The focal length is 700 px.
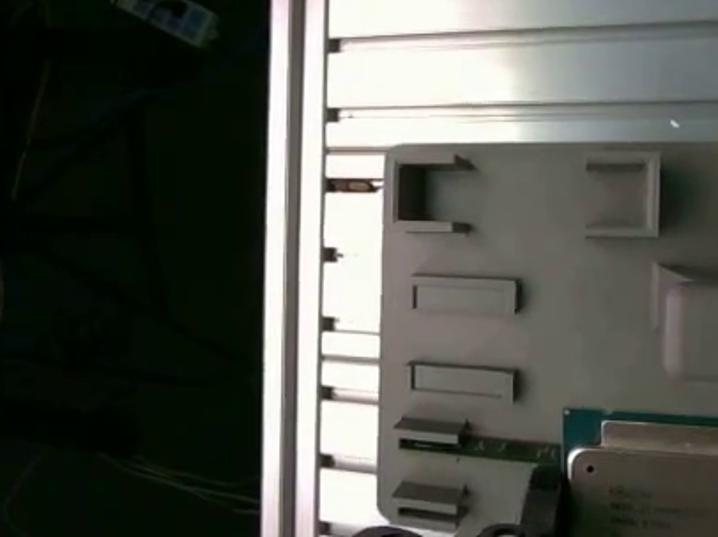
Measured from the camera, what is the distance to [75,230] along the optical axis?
1408 mm

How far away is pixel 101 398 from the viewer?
1.408 meters

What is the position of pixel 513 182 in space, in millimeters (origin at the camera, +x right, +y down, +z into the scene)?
(79, -44, 354)

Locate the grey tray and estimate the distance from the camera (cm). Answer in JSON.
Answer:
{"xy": [543, 244], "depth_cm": 35.0}

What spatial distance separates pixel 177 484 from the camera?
53.55 inches

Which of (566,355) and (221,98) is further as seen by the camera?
(221,98)

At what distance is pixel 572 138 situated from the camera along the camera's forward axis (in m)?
0.348

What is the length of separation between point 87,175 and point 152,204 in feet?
0.523

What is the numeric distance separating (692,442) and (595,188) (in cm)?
20.2

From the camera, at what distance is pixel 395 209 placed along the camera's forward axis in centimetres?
33.6

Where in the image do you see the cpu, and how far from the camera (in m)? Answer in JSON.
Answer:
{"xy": [679, 521], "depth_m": 0.151}

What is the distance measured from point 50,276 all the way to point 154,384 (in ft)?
1.032

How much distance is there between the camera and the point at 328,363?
1.297 ft

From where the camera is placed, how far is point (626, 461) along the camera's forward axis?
157 millimetres

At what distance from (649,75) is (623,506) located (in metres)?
0.248

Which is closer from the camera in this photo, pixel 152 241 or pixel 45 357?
pixel 152 241

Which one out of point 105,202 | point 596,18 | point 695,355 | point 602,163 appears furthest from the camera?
point 105,202

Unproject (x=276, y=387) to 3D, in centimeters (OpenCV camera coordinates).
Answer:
(-4.6, 6.7, 40.0)

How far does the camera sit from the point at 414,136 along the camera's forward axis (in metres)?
0.375
